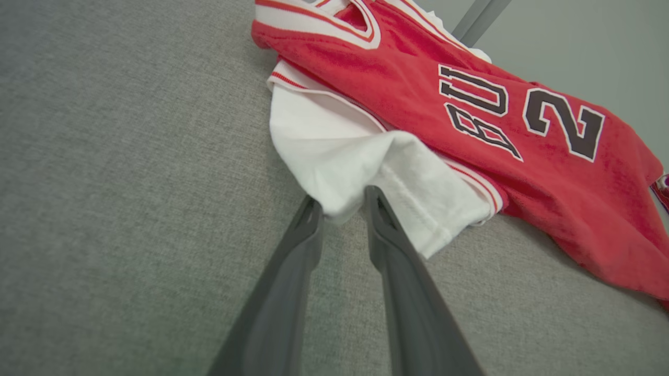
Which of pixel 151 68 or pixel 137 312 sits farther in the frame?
pixel 151 68

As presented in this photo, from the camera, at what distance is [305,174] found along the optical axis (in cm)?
10.5

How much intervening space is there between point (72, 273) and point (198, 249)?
0.136ft

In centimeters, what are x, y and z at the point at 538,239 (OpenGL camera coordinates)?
(14.4, -4.2, -17.4)

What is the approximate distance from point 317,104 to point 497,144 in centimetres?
13.6

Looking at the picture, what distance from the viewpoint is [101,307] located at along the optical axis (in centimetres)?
8.4

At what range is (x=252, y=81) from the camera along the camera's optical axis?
0.15 m

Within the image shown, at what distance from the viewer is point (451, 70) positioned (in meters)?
0.20

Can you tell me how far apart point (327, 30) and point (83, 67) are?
4.91 inches

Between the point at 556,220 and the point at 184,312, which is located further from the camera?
the point at 556,220

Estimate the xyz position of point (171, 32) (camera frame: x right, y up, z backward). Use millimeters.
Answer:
(-97, 88, -149)

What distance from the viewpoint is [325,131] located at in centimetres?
14.2

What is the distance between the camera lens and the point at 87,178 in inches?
3.88

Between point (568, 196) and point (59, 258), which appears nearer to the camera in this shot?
point (59, 258)

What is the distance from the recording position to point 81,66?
11.8cm

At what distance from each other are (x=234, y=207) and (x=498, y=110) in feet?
0.67

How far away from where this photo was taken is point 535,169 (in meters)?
0.19
